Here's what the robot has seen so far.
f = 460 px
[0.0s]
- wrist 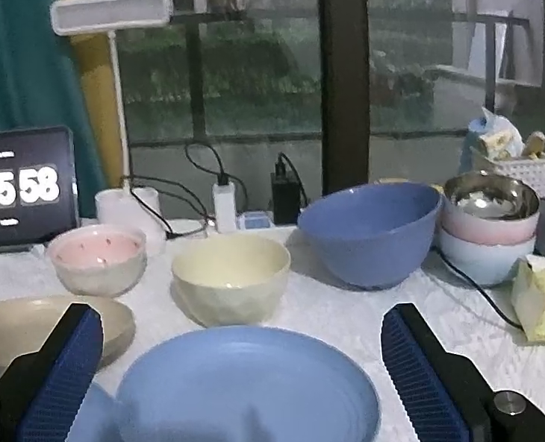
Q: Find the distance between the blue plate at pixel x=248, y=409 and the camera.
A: 343 millimeters
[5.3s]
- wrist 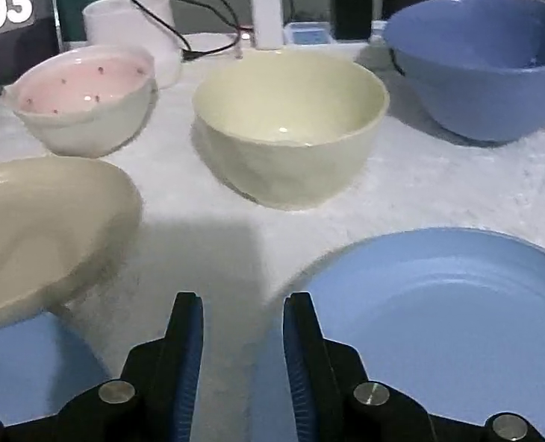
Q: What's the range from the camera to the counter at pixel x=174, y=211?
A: 297 millimeters
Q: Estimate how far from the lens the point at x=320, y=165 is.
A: 250 millimeters
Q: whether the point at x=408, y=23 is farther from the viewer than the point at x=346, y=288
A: Yes
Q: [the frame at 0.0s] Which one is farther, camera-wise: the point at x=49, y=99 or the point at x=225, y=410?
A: The point at x=49, y=99
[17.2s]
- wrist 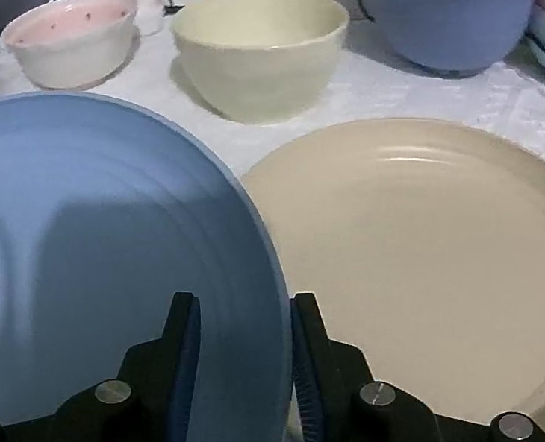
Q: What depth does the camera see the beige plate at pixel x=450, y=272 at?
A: 208 millimeters
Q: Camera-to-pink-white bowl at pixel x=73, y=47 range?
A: 303 millimeters
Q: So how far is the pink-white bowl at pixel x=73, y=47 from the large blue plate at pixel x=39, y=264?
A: 223 millimeters
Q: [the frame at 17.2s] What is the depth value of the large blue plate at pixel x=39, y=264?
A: 147 millimeters
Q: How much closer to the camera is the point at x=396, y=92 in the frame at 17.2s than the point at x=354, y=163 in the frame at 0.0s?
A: 424 millimeters
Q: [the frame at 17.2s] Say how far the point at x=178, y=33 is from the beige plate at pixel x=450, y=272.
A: 211 millimeters
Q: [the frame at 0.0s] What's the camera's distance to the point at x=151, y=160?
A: 807 millimeters
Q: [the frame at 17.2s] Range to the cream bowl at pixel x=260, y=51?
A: 250 millimeters
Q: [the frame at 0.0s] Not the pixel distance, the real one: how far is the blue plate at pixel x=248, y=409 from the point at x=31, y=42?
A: 566 millimeters
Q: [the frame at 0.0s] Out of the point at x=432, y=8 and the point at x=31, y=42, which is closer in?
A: The point at x=31, y=42
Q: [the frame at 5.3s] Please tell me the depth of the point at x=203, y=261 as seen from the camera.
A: 267 millimeters
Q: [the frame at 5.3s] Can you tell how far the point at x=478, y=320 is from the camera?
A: 219 millimeters
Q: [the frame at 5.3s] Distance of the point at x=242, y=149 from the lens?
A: 247 millimeters
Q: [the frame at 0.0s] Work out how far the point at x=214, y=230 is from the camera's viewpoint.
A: 636 millimeters
